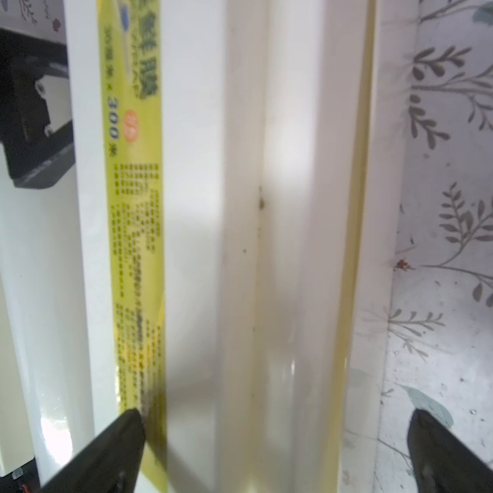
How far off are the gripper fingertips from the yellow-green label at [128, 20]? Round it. The fingertips are 5 in from the yellow-green label at [128, 20].
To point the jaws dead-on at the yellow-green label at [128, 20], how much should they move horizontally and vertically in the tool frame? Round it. In gripper coordinates, pointing the fingers straight at the yellow-green label at [128, 20] calls for a shift of 2 in left and 4 in up.
